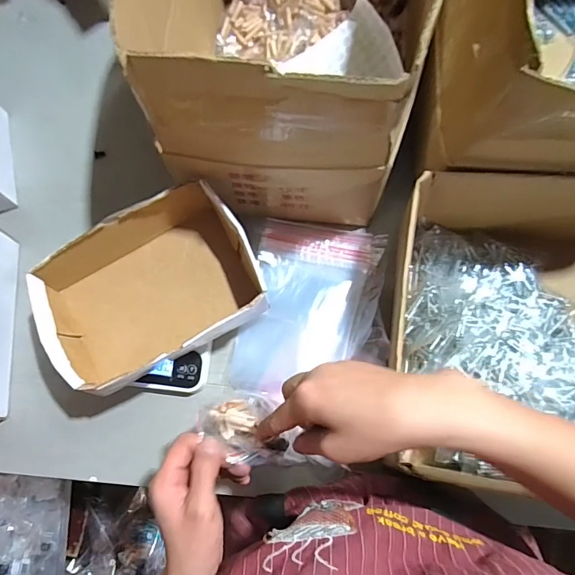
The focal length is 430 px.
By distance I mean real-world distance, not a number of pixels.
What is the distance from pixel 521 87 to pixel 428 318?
0.219 m

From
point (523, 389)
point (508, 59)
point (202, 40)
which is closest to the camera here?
point (508, 59)

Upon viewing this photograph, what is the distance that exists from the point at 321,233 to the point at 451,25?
0.768 ft

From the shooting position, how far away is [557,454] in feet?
0.894

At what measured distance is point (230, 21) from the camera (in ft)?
2.172

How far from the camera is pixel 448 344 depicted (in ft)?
1.587

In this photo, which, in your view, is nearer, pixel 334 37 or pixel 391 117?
pixel 391 117

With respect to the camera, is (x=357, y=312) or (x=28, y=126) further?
(x=28, y=126)

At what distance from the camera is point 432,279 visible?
0.523 m

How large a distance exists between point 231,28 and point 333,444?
0.594 meters

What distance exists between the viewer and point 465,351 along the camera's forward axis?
1.587ft

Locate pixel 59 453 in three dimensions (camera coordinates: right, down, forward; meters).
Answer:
(-0.306, 0.222, 0.513)

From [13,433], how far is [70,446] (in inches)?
3.33

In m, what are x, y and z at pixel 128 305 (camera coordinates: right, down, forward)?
(-0.207, 0.029, 0.542)

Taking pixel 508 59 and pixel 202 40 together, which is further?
pixel 202 40

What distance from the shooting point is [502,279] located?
0.532m

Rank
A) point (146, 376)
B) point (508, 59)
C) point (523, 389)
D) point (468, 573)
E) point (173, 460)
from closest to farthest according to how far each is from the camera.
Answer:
point (468, 573) < point (173, 460) < point (508, 59) < point (523, 389) < point (146, 376)

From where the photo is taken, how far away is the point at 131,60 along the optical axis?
1.260 ft

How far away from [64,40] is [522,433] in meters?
0.784

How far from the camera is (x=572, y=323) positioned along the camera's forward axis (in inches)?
20.82

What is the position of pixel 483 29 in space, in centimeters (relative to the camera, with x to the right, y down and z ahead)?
(16.2, -20.9, 43.7)

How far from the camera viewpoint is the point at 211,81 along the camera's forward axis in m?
0.393

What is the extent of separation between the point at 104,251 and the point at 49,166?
0.218 meters
